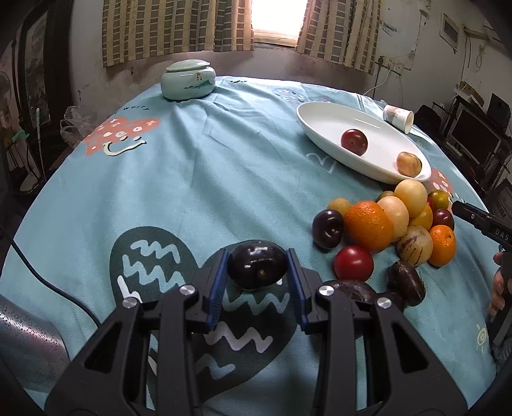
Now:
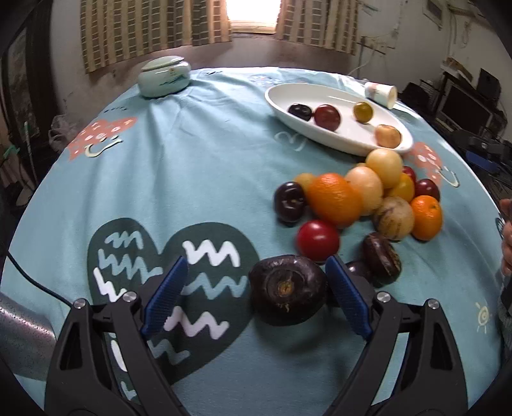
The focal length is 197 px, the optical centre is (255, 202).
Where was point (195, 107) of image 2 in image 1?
[223, 115]
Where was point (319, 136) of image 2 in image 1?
[349, 160]
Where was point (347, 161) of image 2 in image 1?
[373, 187]
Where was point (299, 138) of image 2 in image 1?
[329, 160]
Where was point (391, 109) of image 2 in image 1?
[408, 134]
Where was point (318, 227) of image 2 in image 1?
[355, 253]
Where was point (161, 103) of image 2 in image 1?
[185, 107]
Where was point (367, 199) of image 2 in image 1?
[396, 228]
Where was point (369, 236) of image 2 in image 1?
[398, 263]
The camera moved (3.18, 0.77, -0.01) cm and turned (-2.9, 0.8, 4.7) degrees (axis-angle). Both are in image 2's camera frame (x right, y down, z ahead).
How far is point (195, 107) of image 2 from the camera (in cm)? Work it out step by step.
Match in image 1: (223, 115)
Lens distortion: too large to triangulate
Estimated depth ≈ 30.4 cm
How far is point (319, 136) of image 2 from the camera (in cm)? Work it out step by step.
Match in image 1: (349, 160)
Lens distortion: too large to triangulate
Estimated depth ≈ 21.0 cm
